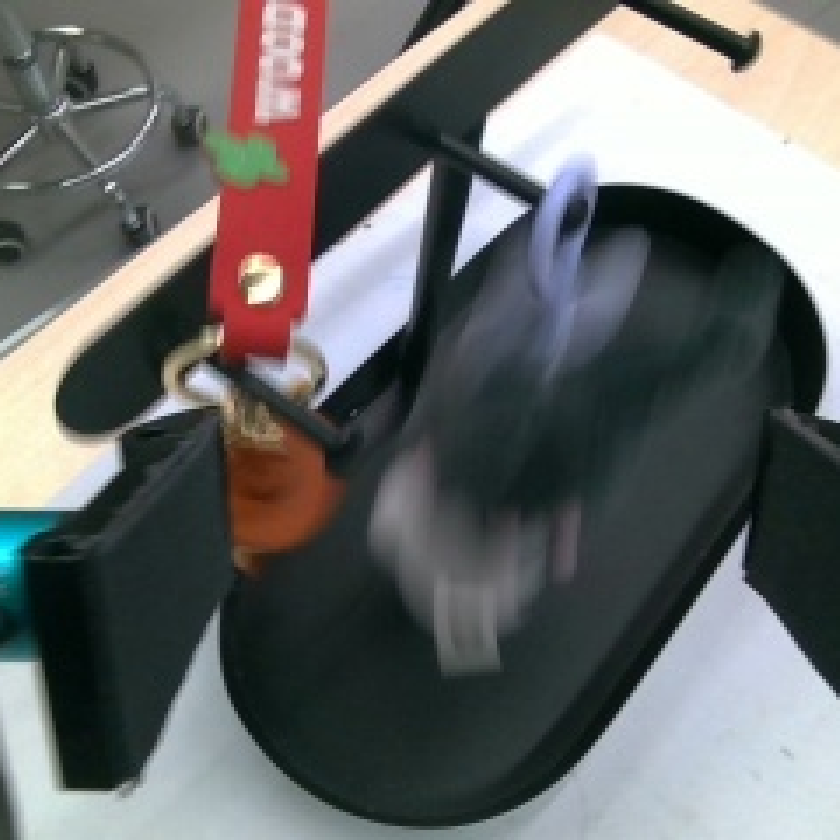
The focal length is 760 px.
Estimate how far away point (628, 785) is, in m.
0.272
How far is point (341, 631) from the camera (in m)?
0.290
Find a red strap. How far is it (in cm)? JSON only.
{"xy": [264, 225], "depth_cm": 13.0}
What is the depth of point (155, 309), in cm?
12.9
